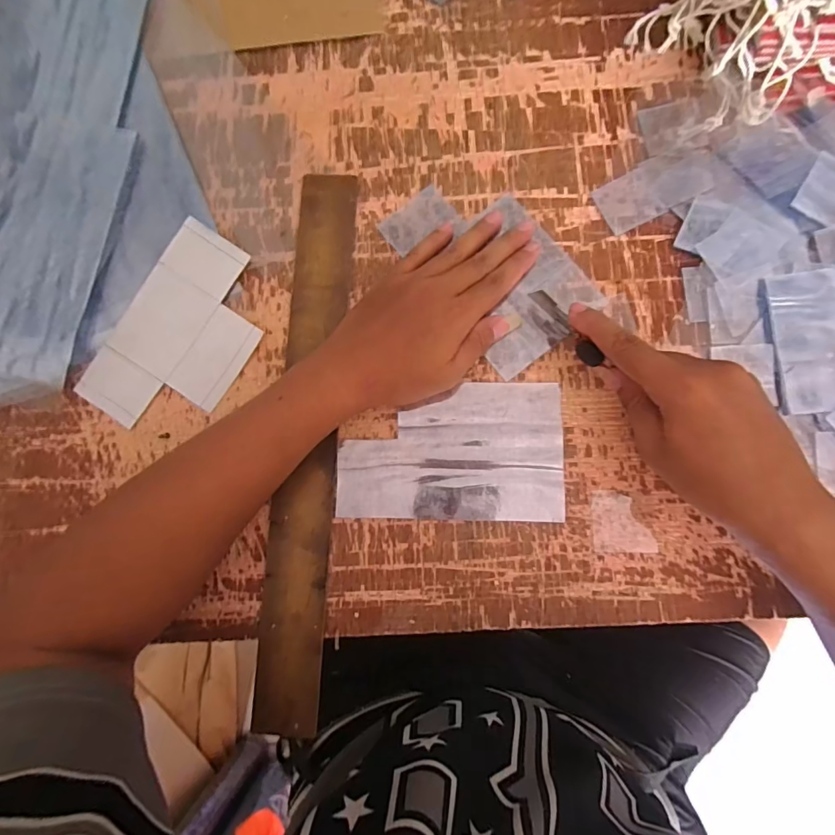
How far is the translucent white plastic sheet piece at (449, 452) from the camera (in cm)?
34.1
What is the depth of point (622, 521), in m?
0.326
